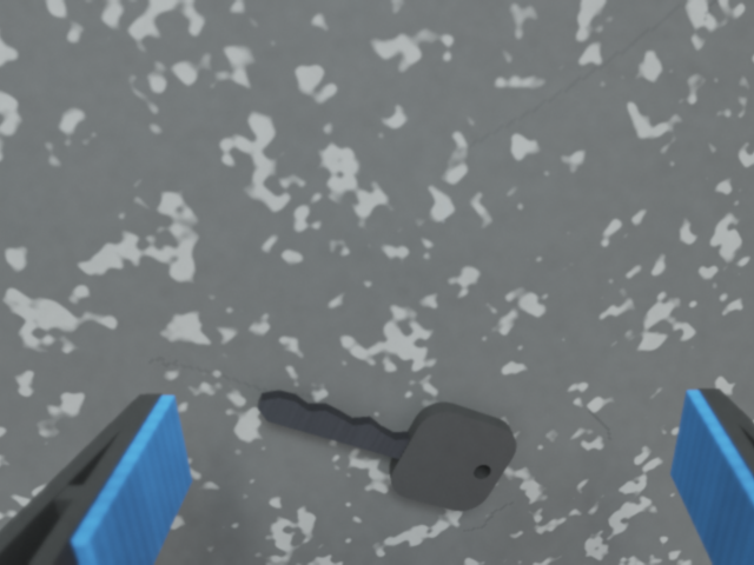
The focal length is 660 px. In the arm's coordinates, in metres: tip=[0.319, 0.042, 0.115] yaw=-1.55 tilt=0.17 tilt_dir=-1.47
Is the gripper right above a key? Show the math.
Key: at (417, 452)
Where the gripper would land: (404, 325)
Offset right in the image ≈ 0.002 m
Offset up in the image ≈ -0.029 m
Image right, in the arm's axes = (cos(yaw), sin(yaw)) = (cos(-1.55), sin(-1.55)) = (0.021, -1.000)
Image up, in the arm's axes = (-sin(yaw), cos(yaw)) = (1.000, 0.021)
Move = offset right × image right + offset up × image up = 0.002 × (0.021, -1.000) + (-0.029) × (1.000, 0.021) = (-0.029, -0.003) m
Target = tip + move = (0.319, 0.042) + (-0.029, -0.003) = (0.290, 0.039) m
Length of the move = √((-0.029)² + (-0.003)²) = 0.029 m
Lined up (within 0.02 m)? 0.029 ≥ 0.02, so no
